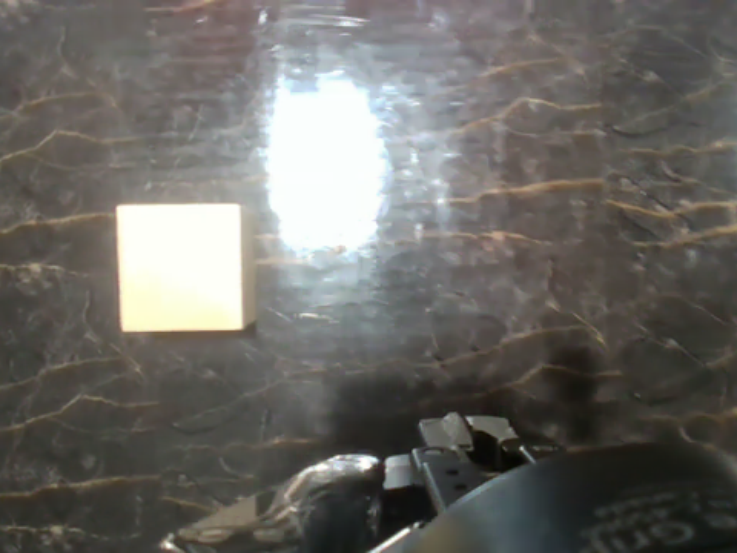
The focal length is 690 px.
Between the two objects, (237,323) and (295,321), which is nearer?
(237,323)

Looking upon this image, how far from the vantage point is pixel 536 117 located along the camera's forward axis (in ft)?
1.283

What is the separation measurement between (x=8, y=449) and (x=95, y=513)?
0.199 ft

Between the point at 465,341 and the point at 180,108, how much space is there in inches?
8.10

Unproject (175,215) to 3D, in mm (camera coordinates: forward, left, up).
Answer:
(326, 91, 29)

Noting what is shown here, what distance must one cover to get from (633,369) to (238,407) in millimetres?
222

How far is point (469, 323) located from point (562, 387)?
6.3cm

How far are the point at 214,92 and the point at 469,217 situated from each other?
158 millimetres

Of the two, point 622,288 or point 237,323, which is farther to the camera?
point 622,288

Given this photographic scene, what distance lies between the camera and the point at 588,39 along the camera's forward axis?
39.1 centimetres

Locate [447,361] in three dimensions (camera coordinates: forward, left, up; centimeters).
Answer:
(39.1, -4.4, -4.8)

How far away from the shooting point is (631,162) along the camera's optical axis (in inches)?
15.50

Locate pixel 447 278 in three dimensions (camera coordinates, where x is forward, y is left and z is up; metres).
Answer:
(0.390, -0.044, -0.001)

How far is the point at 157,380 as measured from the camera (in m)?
0.386

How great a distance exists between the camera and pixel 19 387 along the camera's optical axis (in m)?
0.382

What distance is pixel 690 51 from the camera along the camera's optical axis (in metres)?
0.394

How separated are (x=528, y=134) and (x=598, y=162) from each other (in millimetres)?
41

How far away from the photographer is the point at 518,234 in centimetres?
39.1

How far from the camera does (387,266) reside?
39.0 centimetres

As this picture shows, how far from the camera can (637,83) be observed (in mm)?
393

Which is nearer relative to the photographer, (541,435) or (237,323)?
(237,323)
